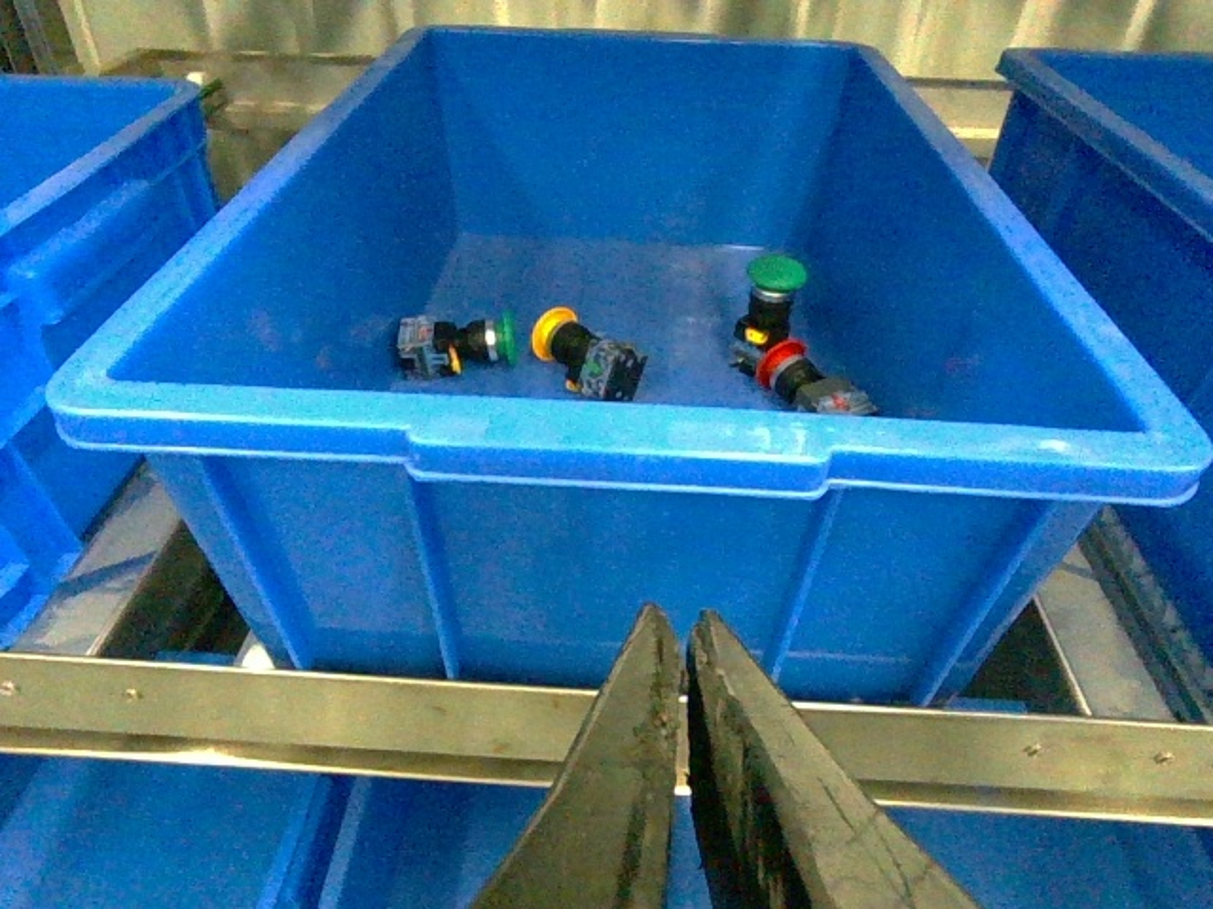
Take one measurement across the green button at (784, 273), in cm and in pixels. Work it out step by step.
Physical size: about 4.0 cm
Opposite edges: (747, 273), (806, 273)
Size in pixels = 806 - 747 = 59 px
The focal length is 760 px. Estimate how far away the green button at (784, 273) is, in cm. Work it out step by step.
Depth = focal length * physical size / size in pixels = 760 * 4.0 / 59 = 51.5 cm
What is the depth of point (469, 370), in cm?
52.6
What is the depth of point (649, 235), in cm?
67.5
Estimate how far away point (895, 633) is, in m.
0.295
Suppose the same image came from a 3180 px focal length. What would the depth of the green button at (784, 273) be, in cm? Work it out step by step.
Depth = focal length * physical size / size in pixels = 3180 * 4.0 / 59 = 215.6 cm
